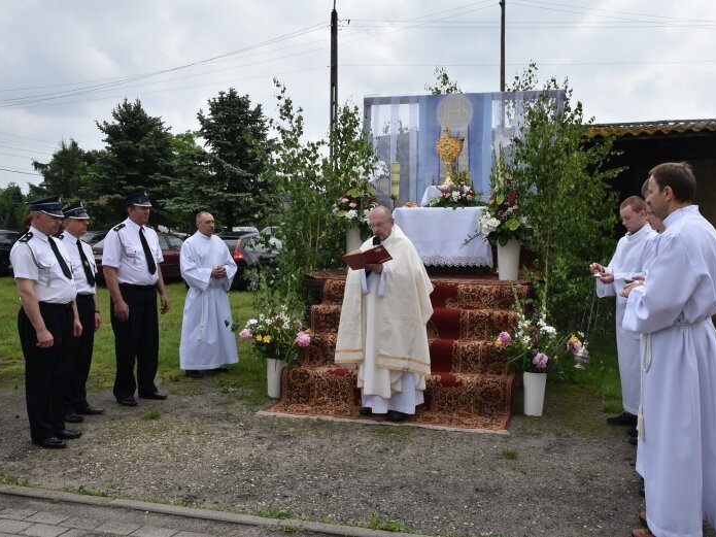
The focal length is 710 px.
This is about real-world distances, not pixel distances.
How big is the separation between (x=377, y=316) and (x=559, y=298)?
6.91 feet

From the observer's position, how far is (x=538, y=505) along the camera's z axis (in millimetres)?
4605

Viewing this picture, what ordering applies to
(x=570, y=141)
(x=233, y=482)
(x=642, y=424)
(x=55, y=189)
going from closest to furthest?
(x=642, y=424) < (x=233, y=482) < (x=570, y=141) < (x=55, y=189)

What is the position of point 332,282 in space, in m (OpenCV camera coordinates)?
(-0.29, 0.16, 8.03)

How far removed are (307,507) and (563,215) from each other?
466cm

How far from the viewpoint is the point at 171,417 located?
21.9 feet

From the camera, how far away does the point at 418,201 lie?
11397 mm

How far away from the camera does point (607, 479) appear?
5.09 metres

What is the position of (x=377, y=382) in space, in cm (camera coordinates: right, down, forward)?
(18, 105, 649)

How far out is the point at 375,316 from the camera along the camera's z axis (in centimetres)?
655

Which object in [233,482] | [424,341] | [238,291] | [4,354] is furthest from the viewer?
[238,291]

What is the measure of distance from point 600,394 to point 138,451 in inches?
187

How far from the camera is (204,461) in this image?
17.9 feet

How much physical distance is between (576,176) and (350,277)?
9.39ft

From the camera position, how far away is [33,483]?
495cm

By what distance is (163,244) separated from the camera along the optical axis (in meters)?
19.2

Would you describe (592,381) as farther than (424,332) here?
Yes

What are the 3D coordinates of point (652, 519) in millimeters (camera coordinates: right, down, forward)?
(1638, 1398, 3925)

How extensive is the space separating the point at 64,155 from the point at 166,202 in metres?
19.6

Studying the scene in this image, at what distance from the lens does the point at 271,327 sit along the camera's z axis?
24.1 ft

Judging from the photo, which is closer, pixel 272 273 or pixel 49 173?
pixel 272 273

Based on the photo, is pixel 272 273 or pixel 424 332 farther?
pixel 272 273

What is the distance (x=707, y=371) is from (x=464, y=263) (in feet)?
17.2
